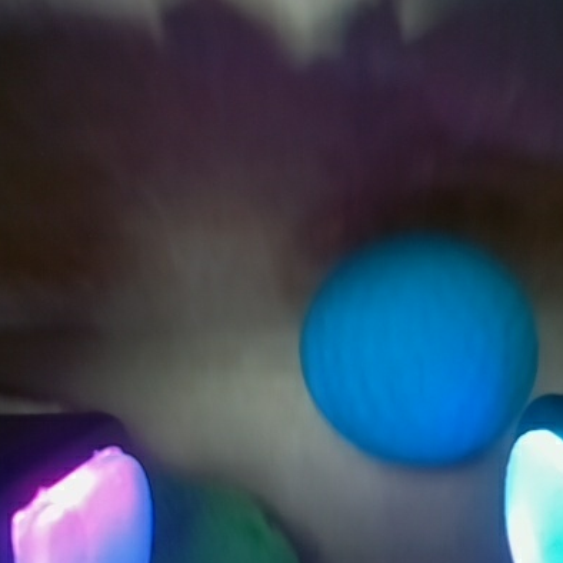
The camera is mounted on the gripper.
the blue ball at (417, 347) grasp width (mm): 37
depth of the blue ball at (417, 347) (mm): 70
